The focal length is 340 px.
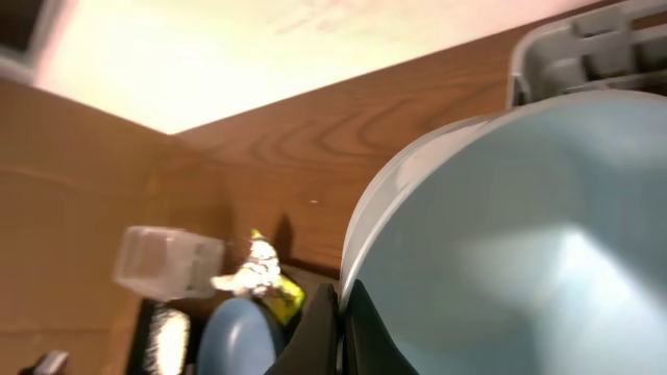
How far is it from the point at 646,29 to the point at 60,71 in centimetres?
97.3

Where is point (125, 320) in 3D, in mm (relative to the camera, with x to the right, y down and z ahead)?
(-569, 373, 931)

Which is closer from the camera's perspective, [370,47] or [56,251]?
[370,47]

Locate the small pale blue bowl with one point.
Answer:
(500, 240)

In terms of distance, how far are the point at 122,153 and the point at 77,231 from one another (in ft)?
0.802

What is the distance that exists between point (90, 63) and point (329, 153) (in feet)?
1.750

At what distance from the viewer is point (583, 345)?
136mm

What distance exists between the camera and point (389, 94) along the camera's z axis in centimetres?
49.3

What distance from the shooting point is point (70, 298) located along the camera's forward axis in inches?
34.94

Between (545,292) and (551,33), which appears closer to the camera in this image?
(545,292)

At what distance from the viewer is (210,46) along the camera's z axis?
1.757 ft

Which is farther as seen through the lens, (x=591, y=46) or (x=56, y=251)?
(x=56, y=251)

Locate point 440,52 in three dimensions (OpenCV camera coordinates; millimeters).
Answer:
(147, -178, 449)

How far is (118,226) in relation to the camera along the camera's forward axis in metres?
0.976

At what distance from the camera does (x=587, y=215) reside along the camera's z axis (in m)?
0.138

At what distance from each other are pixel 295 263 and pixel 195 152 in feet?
1.738

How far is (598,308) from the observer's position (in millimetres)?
135

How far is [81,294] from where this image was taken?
906mm
